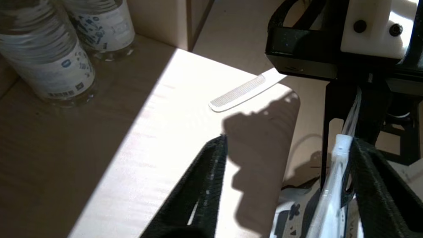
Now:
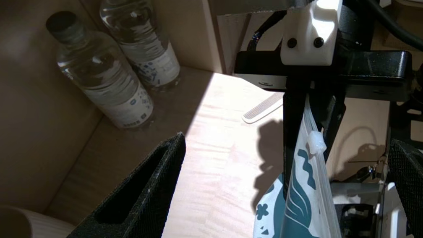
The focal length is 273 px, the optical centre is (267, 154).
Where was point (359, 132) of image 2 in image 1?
[312, 139]
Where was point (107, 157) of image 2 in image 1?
[18, 136]
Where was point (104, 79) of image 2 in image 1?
[20, 20]
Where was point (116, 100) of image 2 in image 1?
[40, 55]
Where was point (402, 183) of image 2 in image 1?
on the gripper
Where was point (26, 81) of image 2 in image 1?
out of view
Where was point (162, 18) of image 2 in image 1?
out of view
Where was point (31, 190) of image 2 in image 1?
out of view
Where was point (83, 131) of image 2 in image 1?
out of view
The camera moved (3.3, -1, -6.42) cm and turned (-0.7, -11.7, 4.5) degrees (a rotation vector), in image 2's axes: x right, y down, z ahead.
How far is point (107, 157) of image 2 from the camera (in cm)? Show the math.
In image 1: (18, 136)
Lens distortion: small
Without the rotation = (18, 136) rotated by (0.7, 11.7, -4.5) degrees = (104, 150)
Disparity in y = 150 − 157 = -7 px, too small to triangulate
Depth by eye ≈ 42.6 cm
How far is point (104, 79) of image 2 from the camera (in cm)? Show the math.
In image 1: (20, 20)
Lens distortion: small
Without the rotation = (20, 20) rotated by (0.7, 11.7, -4.5) degrees = (98, 51)
Disparity in y = 51 − 79 = -28 px
Pixels from centre = 51 − 154 = -103 px
Depth = (focal length × move down − pixels from centre × move ahead) ÷ disparity = (273 × (-1) − (-103) × (-6.42)) ÷ (-28) = (-273 − 661.26) ÷ (-28) = -934.26 ÷ (-28) = 33.4 cm
